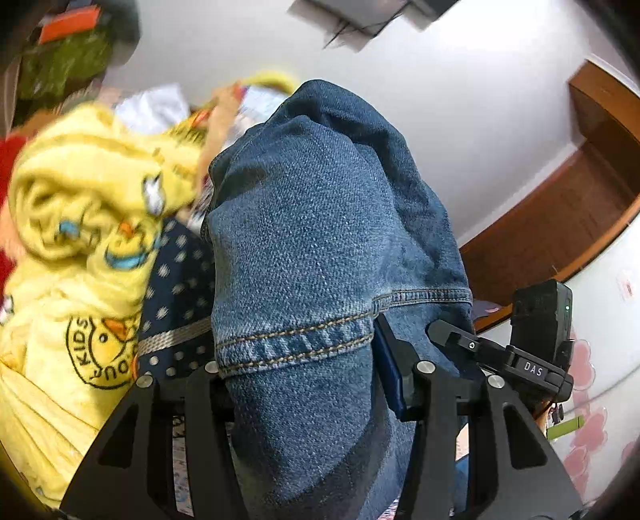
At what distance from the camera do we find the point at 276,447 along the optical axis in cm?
5.9

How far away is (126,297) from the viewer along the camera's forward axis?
181 mm

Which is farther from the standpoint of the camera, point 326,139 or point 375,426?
point 326,139

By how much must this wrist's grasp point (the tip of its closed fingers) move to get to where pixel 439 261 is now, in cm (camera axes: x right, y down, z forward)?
(8.7, -3.3, 3.6)

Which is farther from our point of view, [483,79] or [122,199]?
[483,79]

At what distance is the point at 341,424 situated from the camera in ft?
0.223

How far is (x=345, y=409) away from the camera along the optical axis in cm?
7.0

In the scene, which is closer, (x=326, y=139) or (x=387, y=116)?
(x=326, y=139)

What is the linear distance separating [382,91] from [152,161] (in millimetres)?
1254

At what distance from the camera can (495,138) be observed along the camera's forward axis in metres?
1.262

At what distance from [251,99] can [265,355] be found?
18.50 inches

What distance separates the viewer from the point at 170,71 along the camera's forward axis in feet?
2.565

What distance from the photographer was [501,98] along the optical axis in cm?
99.2

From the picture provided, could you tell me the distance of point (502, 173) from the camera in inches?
59.90

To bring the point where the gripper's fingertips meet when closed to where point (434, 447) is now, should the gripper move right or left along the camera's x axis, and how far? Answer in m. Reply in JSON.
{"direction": "right", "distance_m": 0.028}

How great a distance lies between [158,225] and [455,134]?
5.481 feet

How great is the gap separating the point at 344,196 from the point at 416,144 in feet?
5.116

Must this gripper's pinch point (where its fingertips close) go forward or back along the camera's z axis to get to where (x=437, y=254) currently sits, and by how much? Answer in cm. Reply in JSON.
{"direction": "forward", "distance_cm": 3.6}

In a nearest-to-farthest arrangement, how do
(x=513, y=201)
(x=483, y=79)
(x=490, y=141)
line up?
(x=483, y=79)
(x=490, y=141)
(x=513, y=201)

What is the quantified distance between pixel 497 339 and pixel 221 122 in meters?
1.608

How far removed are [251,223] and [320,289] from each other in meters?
0.034

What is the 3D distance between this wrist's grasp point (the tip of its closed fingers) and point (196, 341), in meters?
0.146

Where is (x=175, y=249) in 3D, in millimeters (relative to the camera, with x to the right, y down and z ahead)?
(-156, -10, 233)

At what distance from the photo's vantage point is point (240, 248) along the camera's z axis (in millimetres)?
83

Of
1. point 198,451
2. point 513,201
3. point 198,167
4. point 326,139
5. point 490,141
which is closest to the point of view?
point 198,451

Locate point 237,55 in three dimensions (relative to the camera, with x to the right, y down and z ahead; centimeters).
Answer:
(-39.0, -96.0, 81.9)

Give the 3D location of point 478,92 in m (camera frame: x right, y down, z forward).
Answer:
(0.946, -0.995, 0.994)
